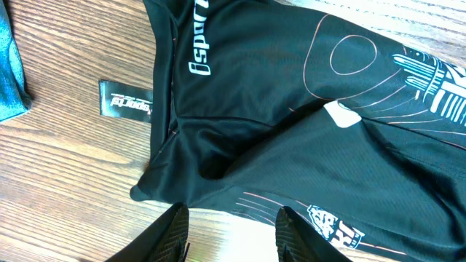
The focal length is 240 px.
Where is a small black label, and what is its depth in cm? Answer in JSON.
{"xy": [125, 99], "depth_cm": 19.0}
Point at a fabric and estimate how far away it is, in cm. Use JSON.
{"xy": [258, 152], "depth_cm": 17.9}
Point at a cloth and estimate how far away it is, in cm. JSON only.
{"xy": [15, 99], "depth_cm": 18.1}
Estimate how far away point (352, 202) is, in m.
0.186
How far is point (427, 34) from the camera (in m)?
0.143
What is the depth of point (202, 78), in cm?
16.8
